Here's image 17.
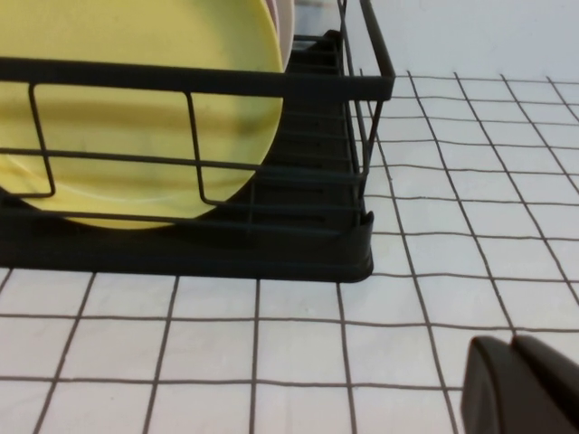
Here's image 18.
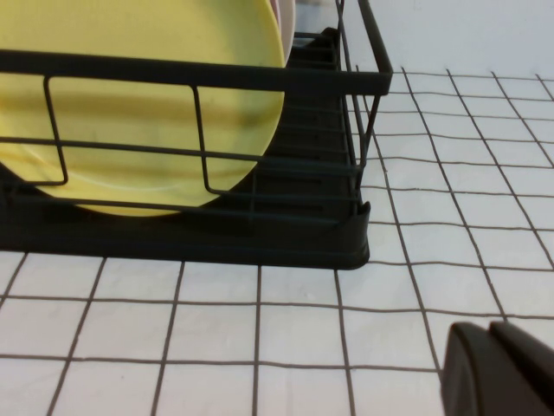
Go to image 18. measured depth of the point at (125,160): 35.5 cm
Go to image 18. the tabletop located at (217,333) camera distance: 31.1 cm
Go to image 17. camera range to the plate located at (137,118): 33.4 cm
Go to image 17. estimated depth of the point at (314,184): 40.3 cm
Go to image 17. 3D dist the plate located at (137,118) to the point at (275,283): 13.3 cm
